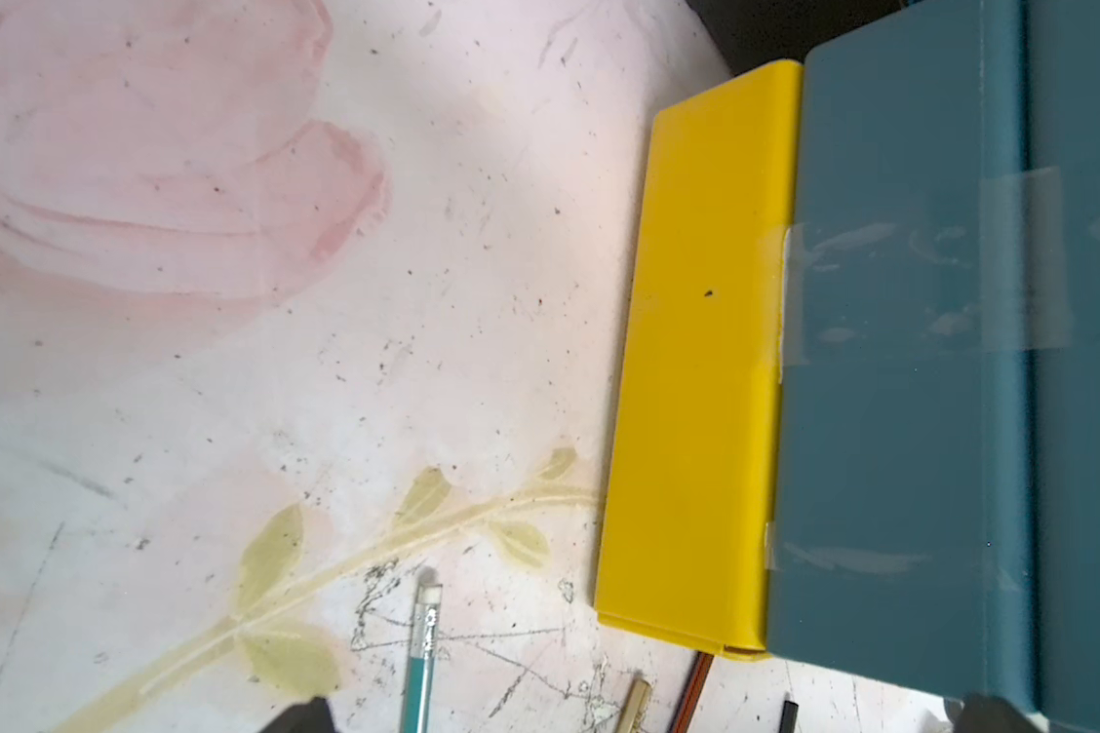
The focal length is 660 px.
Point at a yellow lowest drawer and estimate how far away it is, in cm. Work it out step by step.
Position in the image: (682, 585)
Edge pixels: (678, 643), (715, 88)
Size in pixels = √((715 − 678)² + (643 − 88)²) = 556 px
Physical size ≈ 20.2 cm
Depth = focal length × physical size ÷ size in pixels = 660 × 20.2 ÷ 556 = 24.0 cm
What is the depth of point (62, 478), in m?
0.14
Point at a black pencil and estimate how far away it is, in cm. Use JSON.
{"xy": [786, 727], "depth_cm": 35.9}
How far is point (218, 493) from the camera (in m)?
0.17
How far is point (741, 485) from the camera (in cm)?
21.3
